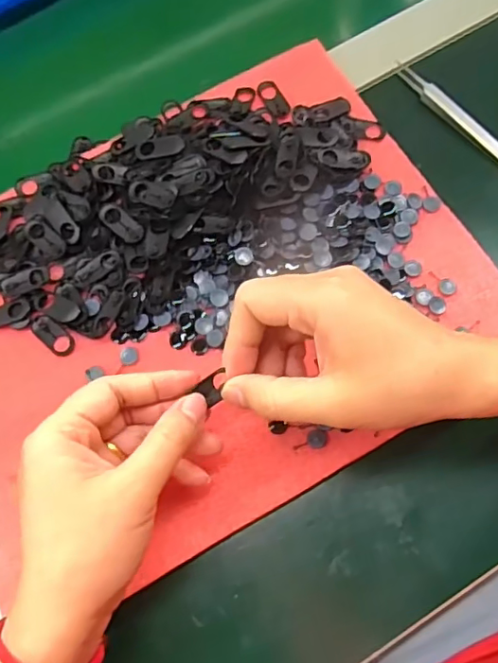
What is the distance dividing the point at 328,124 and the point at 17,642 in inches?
13.11

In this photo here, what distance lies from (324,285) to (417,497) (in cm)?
14.3

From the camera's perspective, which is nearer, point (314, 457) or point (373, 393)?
point (373, 393)

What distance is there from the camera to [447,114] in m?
0.369

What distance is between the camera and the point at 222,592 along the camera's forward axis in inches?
11.29

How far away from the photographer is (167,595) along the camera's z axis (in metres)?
0.288

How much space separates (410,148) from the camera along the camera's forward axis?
366 millimetres

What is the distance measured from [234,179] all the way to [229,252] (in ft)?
0.152

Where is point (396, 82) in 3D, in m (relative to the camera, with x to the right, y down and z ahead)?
(0.104, -0.174, 0.383)

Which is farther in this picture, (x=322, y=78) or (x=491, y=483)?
(x=322, y=78)

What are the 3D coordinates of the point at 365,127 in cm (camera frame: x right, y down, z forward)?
(7.9, -13.7, 36.8)

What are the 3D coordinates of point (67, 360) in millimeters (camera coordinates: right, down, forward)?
(-107, 18, 332)

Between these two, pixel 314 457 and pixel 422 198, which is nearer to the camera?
pixel 314 457

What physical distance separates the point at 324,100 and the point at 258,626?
0.331m

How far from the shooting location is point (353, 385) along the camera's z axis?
22.8 centimetres

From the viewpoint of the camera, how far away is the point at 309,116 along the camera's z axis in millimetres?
367

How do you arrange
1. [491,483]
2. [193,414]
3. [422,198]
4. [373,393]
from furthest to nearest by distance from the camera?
[422,198] → [491,483] → [193,414] → [373,393]

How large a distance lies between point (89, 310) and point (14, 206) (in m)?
0.095

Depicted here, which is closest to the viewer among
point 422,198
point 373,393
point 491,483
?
point 373,393

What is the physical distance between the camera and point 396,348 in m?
0.227

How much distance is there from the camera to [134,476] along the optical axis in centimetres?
23.5

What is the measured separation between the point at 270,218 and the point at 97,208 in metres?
0.107

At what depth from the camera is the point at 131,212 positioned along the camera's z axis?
0.346 metres
